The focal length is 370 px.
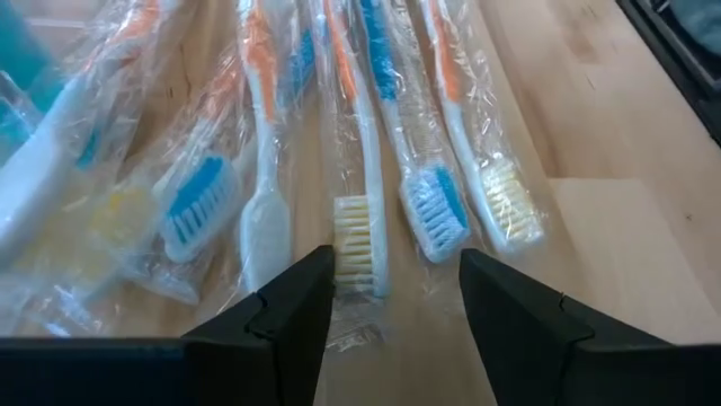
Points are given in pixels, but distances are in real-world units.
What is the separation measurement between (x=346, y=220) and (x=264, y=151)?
3.8cm

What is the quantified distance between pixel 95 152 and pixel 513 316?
0.126 m

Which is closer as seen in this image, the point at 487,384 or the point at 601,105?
the point at 487,384

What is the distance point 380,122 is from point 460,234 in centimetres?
5.5

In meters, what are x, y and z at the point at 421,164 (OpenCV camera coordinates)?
(0.022, -0.015, 0.135)

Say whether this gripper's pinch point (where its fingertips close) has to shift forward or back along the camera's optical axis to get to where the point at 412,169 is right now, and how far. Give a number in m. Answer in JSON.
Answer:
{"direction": "forward", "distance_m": 0.024}

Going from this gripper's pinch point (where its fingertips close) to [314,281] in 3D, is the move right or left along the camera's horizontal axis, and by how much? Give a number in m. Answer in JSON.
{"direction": "left", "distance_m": 0.021}

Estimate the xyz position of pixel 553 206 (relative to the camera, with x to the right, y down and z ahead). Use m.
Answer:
(0.076, 0.000, 0.145)

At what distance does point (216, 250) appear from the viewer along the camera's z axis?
112mm

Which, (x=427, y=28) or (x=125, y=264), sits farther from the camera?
(x=427, y=28)

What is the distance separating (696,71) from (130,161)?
0.822 feet

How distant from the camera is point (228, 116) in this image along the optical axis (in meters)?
0.135

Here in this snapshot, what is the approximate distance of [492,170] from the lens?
13.8 cm

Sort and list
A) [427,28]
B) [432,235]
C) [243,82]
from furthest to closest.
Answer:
[427,28]
[243,82]
[432,235]

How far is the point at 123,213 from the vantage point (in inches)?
4.19

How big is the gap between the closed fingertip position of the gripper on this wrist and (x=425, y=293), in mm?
15

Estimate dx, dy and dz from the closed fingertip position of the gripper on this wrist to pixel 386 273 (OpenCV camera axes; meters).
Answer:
(-0.003, 0.002, 0.004)

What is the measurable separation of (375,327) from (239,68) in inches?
4.51

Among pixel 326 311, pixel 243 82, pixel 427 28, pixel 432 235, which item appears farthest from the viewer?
pixel 427 28

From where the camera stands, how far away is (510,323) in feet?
0.248

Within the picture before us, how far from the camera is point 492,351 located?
0.085 m

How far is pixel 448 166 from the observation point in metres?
0.138

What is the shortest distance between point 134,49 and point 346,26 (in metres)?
0.086

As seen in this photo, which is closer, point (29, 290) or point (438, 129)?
point (29, 290)

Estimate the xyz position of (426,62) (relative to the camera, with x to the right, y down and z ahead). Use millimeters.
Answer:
(28, -64, 162)

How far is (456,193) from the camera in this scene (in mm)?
129

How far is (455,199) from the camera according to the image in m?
0.126
